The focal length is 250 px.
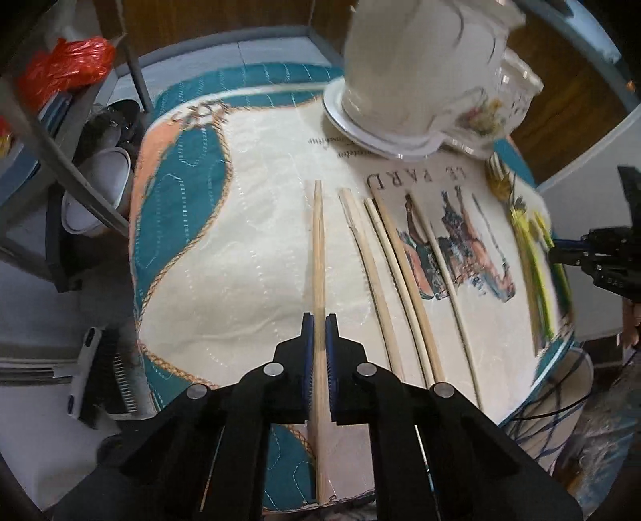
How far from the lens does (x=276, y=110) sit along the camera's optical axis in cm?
16.5

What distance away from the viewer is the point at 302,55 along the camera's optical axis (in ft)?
3.234

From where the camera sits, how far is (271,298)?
129 millimetres

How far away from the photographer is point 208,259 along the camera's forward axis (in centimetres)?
12.8

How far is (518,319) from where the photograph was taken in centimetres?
15.9

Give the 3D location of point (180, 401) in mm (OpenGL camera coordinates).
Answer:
(-42, -43, -59)

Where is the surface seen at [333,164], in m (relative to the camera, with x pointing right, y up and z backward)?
(0.011, 0.068, -0.162)

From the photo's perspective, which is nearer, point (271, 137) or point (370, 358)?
point (370, 358)

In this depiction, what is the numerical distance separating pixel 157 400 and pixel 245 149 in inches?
6.62

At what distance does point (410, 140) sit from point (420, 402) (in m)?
0.157

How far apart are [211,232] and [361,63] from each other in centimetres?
13.3

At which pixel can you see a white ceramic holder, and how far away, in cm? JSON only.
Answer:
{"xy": [417, 84], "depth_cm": 9.7}

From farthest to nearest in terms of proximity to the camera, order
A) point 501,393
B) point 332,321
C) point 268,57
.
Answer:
point 268,57, point 501,393, point 332,321

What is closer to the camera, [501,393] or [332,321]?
[332,321]

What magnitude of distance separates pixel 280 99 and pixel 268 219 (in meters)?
0.111

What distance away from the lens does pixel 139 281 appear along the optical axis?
0.120 m

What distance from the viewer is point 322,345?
12.3 cm

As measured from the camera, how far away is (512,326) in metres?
0.156
